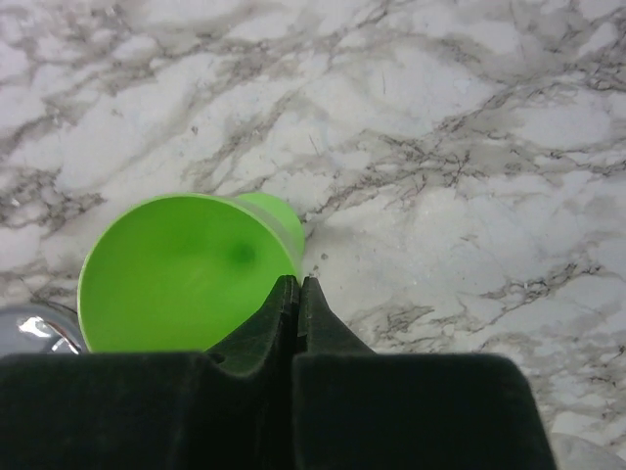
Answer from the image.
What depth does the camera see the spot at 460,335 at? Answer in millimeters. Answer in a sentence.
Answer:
The distance from the camera to the spot at 460,335 is 317 millimeters.
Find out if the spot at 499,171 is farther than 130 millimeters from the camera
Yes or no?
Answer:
yes
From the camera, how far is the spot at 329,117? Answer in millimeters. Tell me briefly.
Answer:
The depth at the spot at 329,117 is 343 millimeters.
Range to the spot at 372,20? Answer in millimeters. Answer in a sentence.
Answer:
From where the picture was taken, the spot at 372,20 is about 348 millimeters away.
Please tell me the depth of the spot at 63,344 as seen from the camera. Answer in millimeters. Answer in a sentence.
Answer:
The distance from the camera to the spot at 63,344 is 320 millimeters.
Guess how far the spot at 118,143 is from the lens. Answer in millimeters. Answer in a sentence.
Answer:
The spot at 118,143 lies at roughly 356 millimeters from the camera.
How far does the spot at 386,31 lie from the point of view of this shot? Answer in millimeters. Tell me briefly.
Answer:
The spot at 386,31 sits 346 millimeters from the camera.
